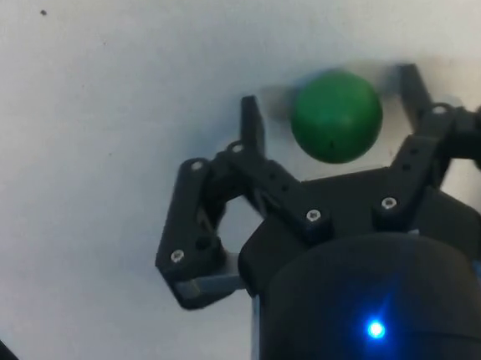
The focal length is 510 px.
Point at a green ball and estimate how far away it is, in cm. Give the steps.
Location: (337, 117)
Edges: (322, 161), (352, 73)
Size in pixels = √((352 − 322)² + (161 − 73)²) = 93 px
Physical size ≈ 4.3 cm
Distance = focal length × physical size ÷ size in pixels = 510 × 4.3 ÷ 93 = 23.6 cm
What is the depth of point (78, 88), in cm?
26.2
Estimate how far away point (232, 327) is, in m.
0.416
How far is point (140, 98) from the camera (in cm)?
26.5
